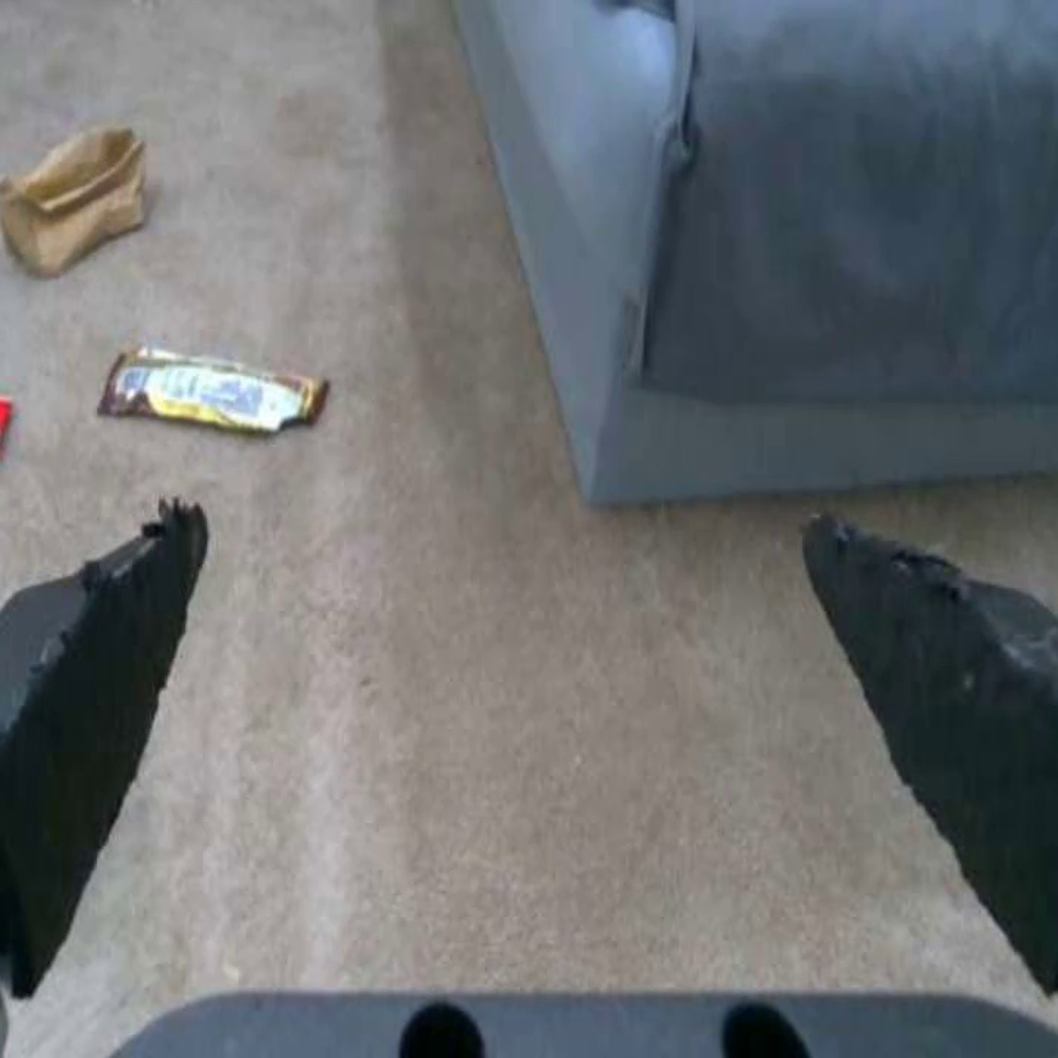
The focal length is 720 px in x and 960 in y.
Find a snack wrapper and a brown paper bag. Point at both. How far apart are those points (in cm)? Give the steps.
Snack wrapper: pixel (157, 384), depth ≈ 67.1 cm
Brown paper bag: pixel (80, 200), depth ≈ 79.8 cm
Gap in the image plane ≈ 22.4 cm
Depth gap = 79.8 − 67.1 = 12.7 cm
Total distance = √(gap in the image plane² + depth gap²) = √(22.4² + 12.7²) = 25.7 cm
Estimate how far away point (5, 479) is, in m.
0.62
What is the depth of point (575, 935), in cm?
42.8
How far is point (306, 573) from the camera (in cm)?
57.3
